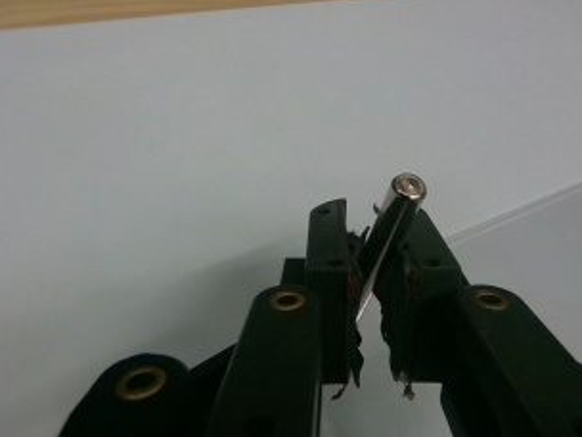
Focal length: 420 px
lens-to-spot at [485, 192] distance ... 7 inches
the spot at [389, 432] distance to camera ... 4 inches
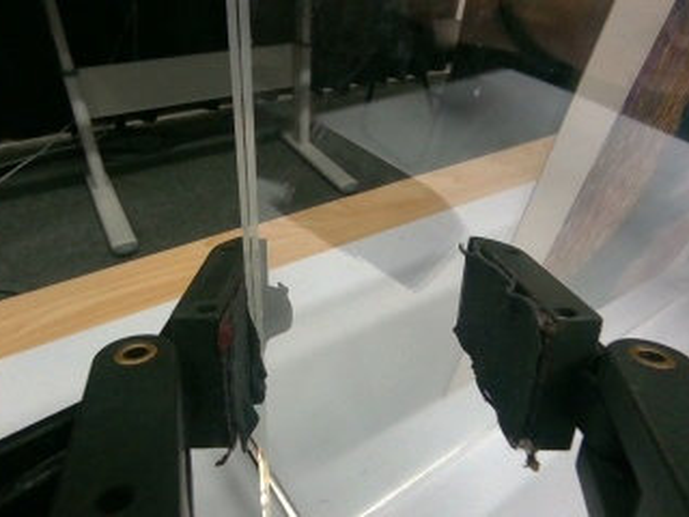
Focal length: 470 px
lens-to-spot at [612, 201] distance ... 7 inches
the spot at [97, 177] distance to camera ... 59 inches
